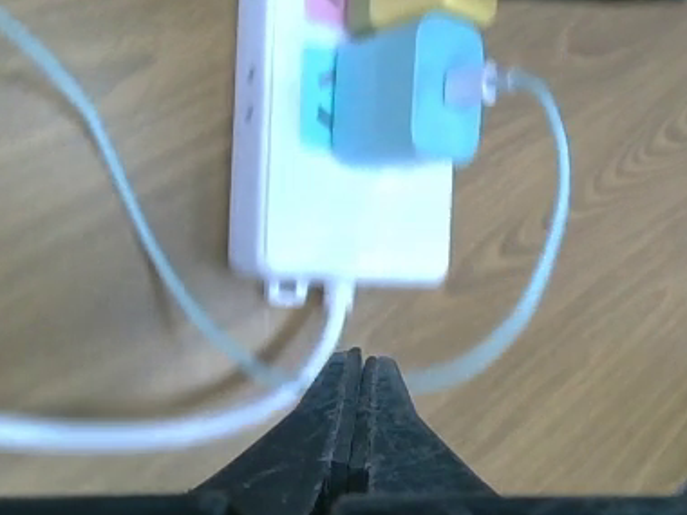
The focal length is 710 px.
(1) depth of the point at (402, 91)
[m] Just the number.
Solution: 0.206
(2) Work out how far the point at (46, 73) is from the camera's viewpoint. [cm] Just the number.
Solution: 22.3
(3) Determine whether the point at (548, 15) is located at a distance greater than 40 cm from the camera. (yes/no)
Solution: no
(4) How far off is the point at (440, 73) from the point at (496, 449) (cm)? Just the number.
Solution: 18.4
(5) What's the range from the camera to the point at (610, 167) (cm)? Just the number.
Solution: 35.4
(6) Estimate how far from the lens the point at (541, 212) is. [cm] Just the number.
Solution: 33.0
